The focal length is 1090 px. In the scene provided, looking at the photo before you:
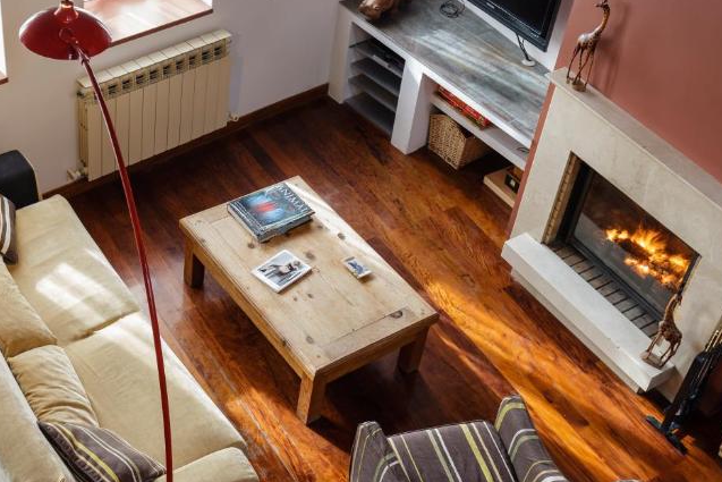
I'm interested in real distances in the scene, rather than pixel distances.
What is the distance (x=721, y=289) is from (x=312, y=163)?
2.64 m

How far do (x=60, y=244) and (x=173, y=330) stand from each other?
0.75 m

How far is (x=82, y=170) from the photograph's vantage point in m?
6.11

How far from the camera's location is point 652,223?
5.53 metres

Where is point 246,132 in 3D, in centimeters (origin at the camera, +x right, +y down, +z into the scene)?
(-72, -69, 687)

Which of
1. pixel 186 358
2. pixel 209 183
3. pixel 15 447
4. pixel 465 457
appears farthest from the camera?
pixel 209 183

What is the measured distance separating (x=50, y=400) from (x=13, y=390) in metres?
0.29

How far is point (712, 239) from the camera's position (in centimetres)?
498

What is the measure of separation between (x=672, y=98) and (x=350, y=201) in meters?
2.17

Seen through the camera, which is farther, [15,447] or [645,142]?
[645,142]

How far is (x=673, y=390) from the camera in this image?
18.2ft

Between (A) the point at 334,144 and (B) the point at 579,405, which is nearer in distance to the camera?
(B) the point at 579,405

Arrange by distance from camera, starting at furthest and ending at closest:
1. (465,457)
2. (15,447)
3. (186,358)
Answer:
(186,358) > (465,457) > (15,447)

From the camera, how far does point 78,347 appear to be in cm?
479

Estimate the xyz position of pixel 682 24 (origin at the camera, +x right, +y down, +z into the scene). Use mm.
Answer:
(1373, -927, 4751)

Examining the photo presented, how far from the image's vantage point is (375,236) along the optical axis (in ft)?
20.7

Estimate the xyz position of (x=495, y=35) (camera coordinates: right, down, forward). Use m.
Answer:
(0.81, -1.24, 6.65)

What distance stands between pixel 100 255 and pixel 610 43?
2.62m

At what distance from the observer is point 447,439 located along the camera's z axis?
4.66 m

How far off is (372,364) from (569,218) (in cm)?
135

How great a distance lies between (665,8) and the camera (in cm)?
479

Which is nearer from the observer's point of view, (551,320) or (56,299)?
(56,299)

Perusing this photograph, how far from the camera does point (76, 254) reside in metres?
5.20
